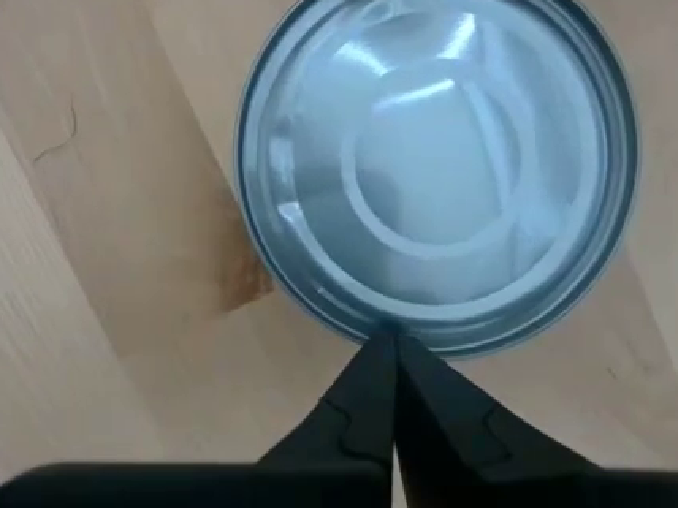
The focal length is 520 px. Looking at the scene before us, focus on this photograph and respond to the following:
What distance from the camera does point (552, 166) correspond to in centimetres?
10.9

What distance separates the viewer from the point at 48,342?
12.4cm

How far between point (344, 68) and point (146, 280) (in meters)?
0.068

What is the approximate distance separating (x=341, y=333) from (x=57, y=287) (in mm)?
70

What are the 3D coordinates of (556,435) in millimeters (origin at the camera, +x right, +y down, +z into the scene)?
(59, 49, 135)

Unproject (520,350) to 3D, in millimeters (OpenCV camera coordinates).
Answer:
(48, 25, 132)

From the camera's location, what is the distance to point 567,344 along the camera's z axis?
0.438 ft

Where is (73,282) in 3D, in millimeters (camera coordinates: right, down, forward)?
(-64, 7, 124)

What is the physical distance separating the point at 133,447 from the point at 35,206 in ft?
0.207

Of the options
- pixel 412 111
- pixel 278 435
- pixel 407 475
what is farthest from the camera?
pixel 278 435

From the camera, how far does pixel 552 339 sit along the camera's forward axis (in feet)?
0.436

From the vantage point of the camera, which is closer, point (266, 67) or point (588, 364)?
point (266, 67)

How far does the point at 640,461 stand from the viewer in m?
0.137

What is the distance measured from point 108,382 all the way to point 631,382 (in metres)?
0.136

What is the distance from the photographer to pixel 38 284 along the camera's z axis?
0.123 meters

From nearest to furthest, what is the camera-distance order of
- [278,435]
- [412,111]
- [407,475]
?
[407,475] → [412,111] → [278,435]

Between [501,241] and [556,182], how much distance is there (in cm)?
1.7

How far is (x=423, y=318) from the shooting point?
0.113 metres

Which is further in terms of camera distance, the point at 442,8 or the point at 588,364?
the point at 588,364

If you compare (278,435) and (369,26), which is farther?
(278,435)

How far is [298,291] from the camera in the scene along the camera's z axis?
112 millimetres

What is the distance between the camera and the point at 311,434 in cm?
6.4

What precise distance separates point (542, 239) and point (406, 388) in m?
0.049
